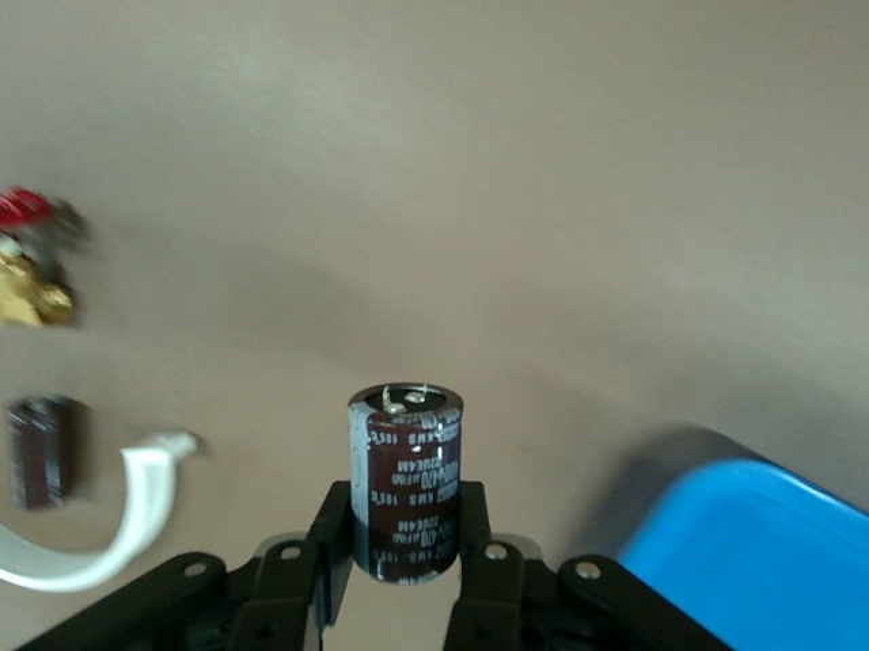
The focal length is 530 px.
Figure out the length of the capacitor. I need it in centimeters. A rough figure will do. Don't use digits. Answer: five centimetres
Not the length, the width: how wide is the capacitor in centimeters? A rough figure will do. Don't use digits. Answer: three centimetres
